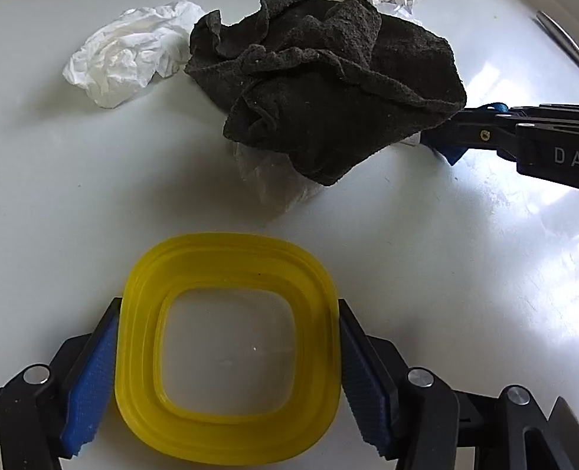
Which is further into the scene, the dark grey cloth located at column 323, row 77 or the crumpled white tissue located at column 128, row 54? Answer in a sentence.
Answer:
Looking at the dark grey cloth located at column 323, row 77 and the crumpled white tissue located at column 128, row 54, the one further back is the crumpled white tissue.
Judging from the image, how far is the crumpled white tissue located at column 128, row 54 from the surface at column 416, row 360? Round it. Reply in plain English.
Answer:
Straight-line distance, the crumpled white tissue located at column 128, row 54 to the surface at column 416, row 360: 19 centimeters.
If I drew a straight line from the dark grey cloth located at column 323, row 77 to the yellow square container located at column 225, row 349, how long would it be? Round it. Answer in a sentence.
Answer:
The distance of the dark grey cloth located at column 323, row 77 from the yellow square container located at column 225, row 349 is about 10 centimeters.
Please determine whether the yellow square container located at column 225, row 349 is closer to the camera than the surface at column 380, row 314. True or false?
Answer:
true
